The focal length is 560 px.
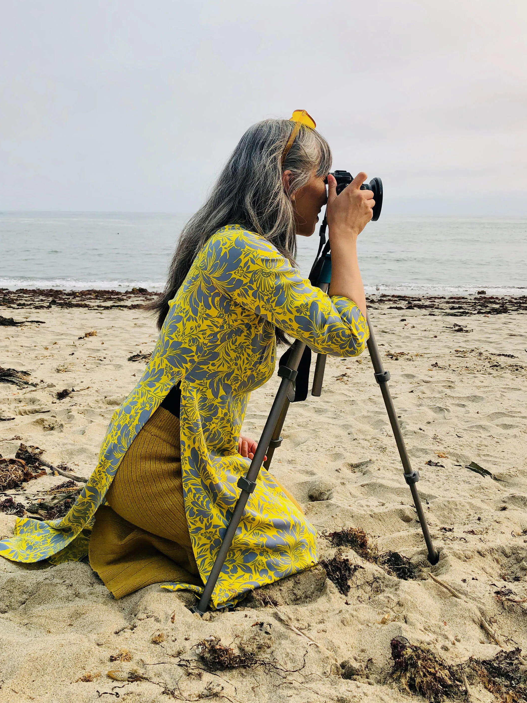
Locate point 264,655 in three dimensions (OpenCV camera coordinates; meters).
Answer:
(0.00, 0.96, 1.79)

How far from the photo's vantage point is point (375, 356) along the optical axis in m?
2.37

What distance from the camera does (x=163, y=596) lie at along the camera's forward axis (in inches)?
79.5

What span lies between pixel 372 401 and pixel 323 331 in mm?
3129

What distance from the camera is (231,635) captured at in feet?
6.10

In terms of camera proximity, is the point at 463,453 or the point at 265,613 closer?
the point at 265,613

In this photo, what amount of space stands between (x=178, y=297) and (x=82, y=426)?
2262 mm

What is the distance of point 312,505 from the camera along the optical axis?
10.1 ft

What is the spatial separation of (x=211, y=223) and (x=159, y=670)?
149 cm

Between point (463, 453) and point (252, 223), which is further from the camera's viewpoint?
point (463, 453)

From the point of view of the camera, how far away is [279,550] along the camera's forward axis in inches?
88.4

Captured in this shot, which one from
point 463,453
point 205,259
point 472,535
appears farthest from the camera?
point 463,453

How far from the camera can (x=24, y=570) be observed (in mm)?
2292

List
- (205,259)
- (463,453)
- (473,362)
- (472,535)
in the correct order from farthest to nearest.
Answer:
(473,362), (463,453), (472,535), (205,259)

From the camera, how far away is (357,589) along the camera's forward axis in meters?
2.25

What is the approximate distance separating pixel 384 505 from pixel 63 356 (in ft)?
14.2

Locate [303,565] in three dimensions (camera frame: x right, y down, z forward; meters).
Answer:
(0.16, 0.87, 2.30)

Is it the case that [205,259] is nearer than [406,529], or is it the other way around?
[205,259]

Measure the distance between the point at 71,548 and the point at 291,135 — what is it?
1897mm

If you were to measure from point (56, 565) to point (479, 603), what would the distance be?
1714mm

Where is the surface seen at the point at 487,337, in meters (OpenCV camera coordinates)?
(3.05, -0.19, 7.61)

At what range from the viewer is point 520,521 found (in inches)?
111

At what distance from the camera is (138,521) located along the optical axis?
215 centimetres
